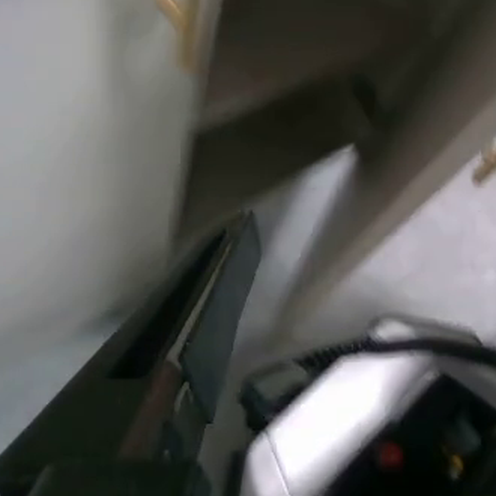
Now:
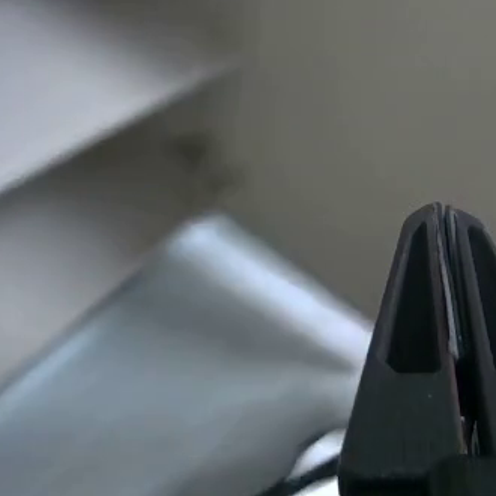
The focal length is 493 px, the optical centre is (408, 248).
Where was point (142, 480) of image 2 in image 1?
[266, 357]
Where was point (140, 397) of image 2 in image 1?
[275, 290]
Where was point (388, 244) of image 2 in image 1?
out of view
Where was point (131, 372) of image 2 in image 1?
[272, 267]
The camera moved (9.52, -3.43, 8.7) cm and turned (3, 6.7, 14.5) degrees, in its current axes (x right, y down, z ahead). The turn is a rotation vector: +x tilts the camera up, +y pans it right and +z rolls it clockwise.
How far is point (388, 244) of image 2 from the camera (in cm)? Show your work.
Match in image 1: out of view, so can't triangulate
Depth by eye ≈ 68.1 cm
